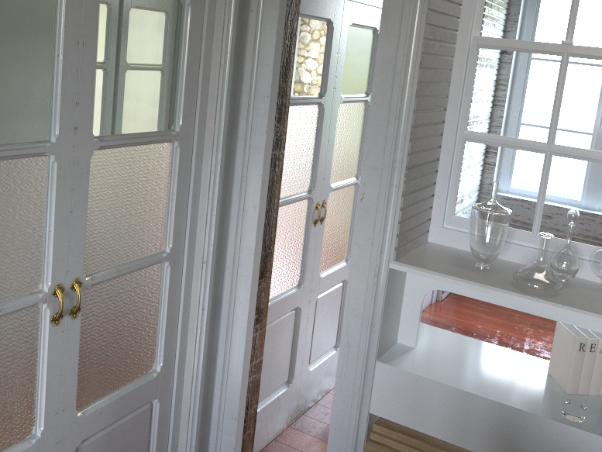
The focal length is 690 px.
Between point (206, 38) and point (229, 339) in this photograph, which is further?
point (229, 339)

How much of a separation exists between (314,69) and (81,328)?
1.51 meters

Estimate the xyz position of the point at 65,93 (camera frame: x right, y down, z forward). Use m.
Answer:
(-0.62, -0.35, 1.78)

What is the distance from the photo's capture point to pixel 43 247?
1.87 metres

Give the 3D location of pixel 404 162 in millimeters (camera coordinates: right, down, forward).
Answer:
(329, -201, 2161)

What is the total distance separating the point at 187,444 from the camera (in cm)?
262

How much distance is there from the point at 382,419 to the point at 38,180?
4.60 ft

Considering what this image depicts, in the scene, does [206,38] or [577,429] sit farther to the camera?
[206,38]

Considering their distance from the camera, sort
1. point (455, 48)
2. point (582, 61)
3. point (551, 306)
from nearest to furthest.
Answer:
point (551, 306) → point (582, 61) → point (455, 48)

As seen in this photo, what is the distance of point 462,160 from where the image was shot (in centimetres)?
243

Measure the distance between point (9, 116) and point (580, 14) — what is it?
1.74 metres

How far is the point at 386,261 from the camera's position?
7.38ft

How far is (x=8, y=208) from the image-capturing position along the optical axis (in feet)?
5.70

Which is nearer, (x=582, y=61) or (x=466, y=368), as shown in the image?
(x=582, y=61)

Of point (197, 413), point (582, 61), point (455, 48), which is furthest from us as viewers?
point (197, 413)

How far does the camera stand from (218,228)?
2467 millimetres

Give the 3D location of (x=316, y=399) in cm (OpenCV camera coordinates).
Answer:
(8, 92, 375)

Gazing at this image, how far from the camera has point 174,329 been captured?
2465 mm

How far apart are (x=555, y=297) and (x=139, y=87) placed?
1.40 m

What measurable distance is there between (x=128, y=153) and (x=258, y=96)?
535 millimetres

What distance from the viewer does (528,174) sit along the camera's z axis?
2.33 metres

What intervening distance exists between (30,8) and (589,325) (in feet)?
6.05

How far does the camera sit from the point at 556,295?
6.81ft
